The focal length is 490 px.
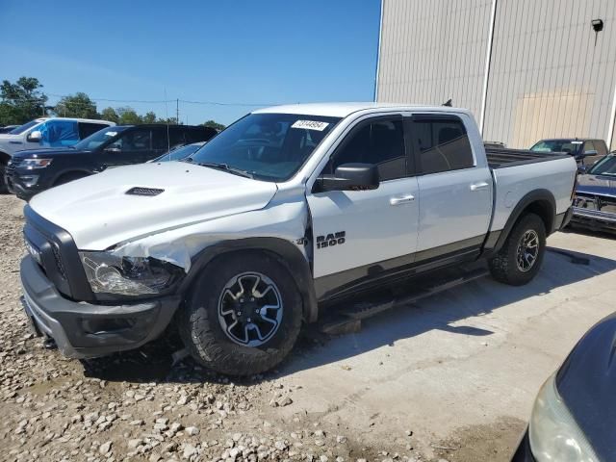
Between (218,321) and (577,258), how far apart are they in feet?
19.0

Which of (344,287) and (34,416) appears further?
(344,287)

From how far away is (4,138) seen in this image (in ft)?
42.3

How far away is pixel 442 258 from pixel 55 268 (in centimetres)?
324

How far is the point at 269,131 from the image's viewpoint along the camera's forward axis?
423cm

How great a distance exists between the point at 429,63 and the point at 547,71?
17.8 ft

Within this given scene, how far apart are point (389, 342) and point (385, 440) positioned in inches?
52.9

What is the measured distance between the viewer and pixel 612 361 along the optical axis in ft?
5.79

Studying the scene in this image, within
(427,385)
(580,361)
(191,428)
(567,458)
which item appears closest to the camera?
(567,458)

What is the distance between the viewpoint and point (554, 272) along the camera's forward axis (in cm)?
638

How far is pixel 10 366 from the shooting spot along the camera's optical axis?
3461 millimetres

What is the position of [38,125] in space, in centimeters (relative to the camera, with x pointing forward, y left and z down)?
(1306, 714, -280)

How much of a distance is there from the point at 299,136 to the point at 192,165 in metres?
0.94

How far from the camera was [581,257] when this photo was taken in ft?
23.4

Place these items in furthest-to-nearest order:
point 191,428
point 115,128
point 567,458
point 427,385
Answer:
point 115,128 → point 427,385 → point 191,428 → point 567,458

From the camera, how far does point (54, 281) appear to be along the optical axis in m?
3.05

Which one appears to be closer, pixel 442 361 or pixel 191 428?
pixel 191 428

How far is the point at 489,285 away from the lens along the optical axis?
5.69 metres

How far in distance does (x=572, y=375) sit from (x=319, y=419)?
164 centimetres

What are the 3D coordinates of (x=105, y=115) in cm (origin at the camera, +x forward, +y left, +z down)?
(3741, 1540, -874)

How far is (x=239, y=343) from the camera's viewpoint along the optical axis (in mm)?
3316

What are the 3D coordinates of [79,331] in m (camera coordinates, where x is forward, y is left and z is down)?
(2.90, 1.35, 0.59)

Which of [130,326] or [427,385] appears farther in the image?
[427,385]
